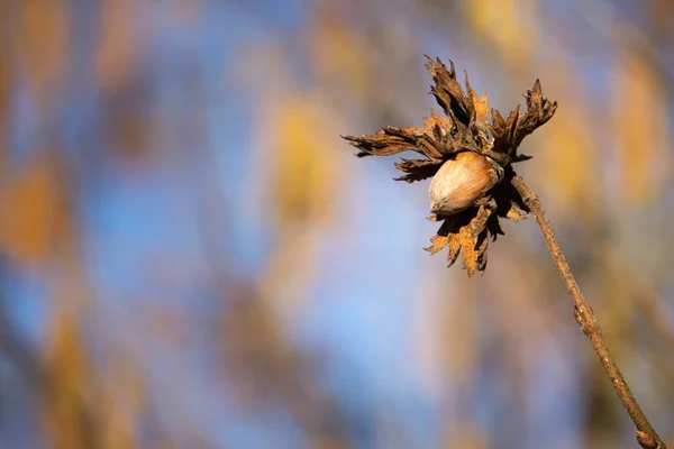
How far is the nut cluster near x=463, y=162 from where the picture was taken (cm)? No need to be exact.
Roughly 24 centimeters from the viewpoint.
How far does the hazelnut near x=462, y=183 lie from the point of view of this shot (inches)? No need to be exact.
Close to 9 inches.
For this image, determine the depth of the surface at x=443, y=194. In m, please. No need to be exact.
The depth is 0.23 meters.
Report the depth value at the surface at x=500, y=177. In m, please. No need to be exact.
Estimated at 0.23 meters.
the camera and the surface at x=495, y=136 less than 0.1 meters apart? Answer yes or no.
No.
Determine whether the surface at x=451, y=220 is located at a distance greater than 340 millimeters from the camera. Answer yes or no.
No.
